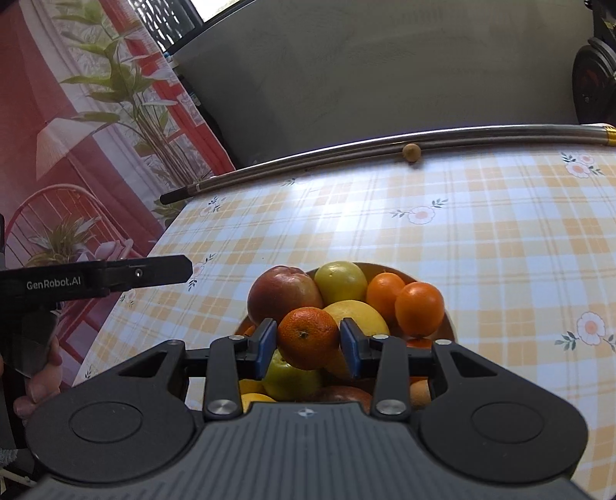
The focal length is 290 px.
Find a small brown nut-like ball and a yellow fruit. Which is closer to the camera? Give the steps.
Small brown nut-like ball: at (411, 151), depth ≈ 36.9 cm
Yellow fruit: at (341, 280), depth ≈ 23.1 cm
Depths: 23.1 < 36.9
Closer: yellow fruit
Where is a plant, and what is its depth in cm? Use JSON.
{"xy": [62, 244], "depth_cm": 61.6}
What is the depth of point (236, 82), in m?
1.391
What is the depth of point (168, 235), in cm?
55.5
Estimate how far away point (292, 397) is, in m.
0.176
